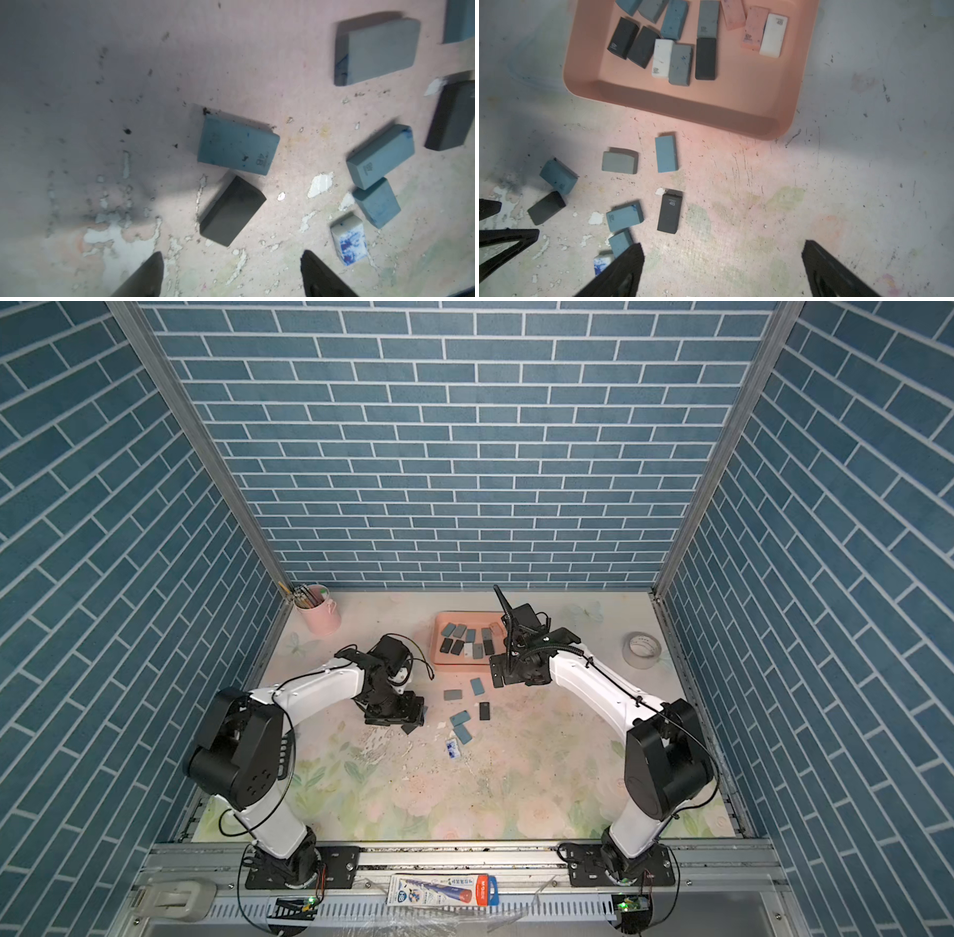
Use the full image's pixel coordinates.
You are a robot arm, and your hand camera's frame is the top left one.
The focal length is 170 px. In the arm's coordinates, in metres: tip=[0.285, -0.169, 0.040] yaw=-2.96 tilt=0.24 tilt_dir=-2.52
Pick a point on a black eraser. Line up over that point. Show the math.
Black eraser: pixel (231, 210)
Going straight down, the gripper lands at: (226, 231)
Offset right in the image: about 0.004 m
Offset up in the image: about 0.015 m
Image right, in the arm's axes = (cos(yaw), sin(yaw)) = (cos(-2.96), sin(-2.96)) = (-0.984, -0.181)
Image up, in the arm's axes = (-sin(yaw), cos(yaw)) = (0.181, -0.984)
Move = offset right * image right + offset up * image up = 0.004 * (-0.984, -0.181) + 0.015 * (0.181, -0.984) = (-0.001, -0.015) m
New position = tip + move = (0.285, -0.169) + (-0.001, -0.015) = (0.284, -0.184) m
Distance to move = sqrt((-0.001)^2 + (-0.015)^2) = 0.015 m
Lined up before the move (within 0.02 m)? 0.015 < 0.02, so yes
